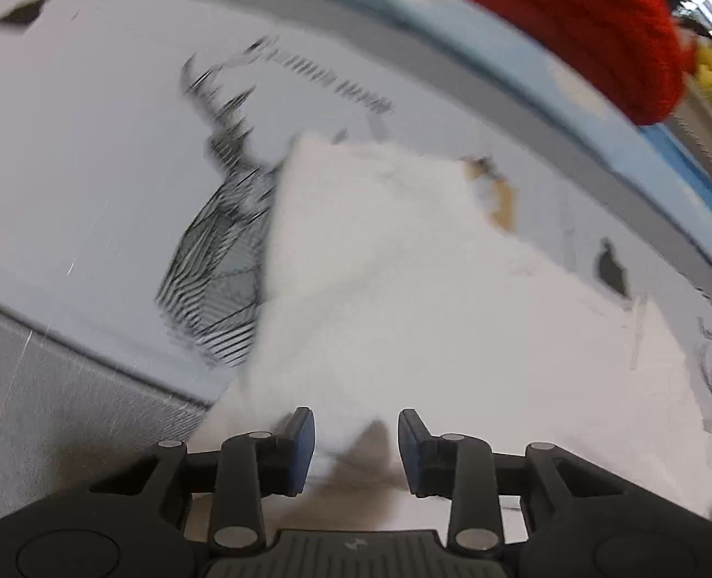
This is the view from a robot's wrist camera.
When you look at this photo, can you tell me which of the two, the surface at [220, 247] or the surface at [690, 419], is positioned farther away from the camera that took it?
=> surface at [690, 419]
Find the depth of the surface at [65, 413]. Report lengths in centimeters. Leave out the unit.
=> 14.3
How far away does the surface at [563, 233] sit from the point where this was shot? Report lengths in centimeters. Leave out the unit.
=> 33.4
